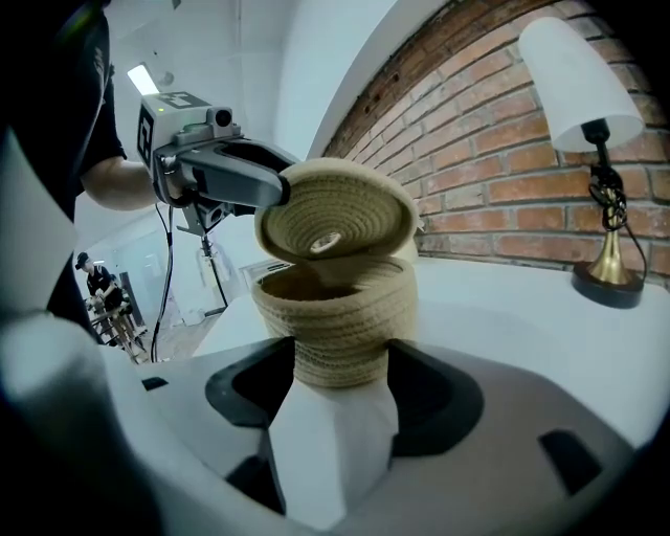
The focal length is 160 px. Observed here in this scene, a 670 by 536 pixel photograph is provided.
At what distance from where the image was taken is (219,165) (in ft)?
0.28

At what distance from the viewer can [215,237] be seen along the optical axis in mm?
2368

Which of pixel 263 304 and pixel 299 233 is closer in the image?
pixel 263 304

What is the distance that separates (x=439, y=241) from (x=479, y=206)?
15.9 centimetres

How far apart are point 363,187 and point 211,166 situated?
11.4 centimetres

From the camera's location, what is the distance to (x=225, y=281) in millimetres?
2492

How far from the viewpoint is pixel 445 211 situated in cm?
38.1

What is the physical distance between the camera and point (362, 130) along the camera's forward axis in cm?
58.0

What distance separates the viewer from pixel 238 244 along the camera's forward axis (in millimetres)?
2534

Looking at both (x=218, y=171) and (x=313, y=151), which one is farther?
(x=313, y=151)

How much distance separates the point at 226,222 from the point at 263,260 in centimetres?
95.7

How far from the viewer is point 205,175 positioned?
0.294ft

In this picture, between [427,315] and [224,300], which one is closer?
[427,315]

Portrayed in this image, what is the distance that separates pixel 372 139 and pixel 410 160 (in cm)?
24.2

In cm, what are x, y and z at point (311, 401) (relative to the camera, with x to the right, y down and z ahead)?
(-2.3, 12.2, 11.3)

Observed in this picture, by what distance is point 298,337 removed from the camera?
0.335 ft

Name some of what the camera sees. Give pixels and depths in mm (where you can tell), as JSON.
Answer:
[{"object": "round woven lid", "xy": [335, 215], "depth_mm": 138}, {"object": "woven rope box", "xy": [335, 314]}, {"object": "white shade", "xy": [587, 93]}]

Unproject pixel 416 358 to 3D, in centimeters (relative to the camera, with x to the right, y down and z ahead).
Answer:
(3.9, 4.6, 6.6)
